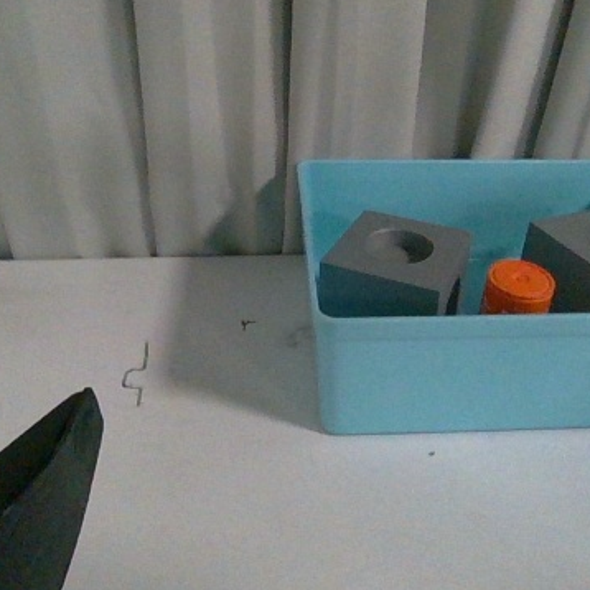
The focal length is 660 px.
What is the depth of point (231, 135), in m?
0.56
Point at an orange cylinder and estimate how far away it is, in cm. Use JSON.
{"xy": [519, 287], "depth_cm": 44.7}
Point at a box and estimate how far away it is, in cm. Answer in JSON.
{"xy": [462, 373], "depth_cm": 40.4}
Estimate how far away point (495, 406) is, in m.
0.42
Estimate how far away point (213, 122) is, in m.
0.55
